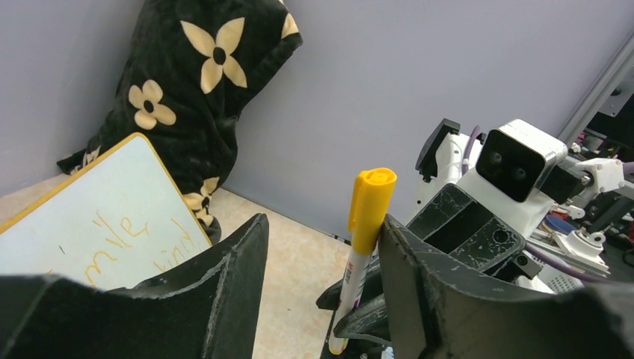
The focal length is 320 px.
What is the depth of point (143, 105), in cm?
66.3
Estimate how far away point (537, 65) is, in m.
0.671
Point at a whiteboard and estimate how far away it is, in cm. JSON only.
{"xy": [111, 229], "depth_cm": 42.7}
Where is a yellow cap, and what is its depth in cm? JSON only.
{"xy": [375, 181], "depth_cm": 11.5}
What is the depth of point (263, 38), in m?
0.654
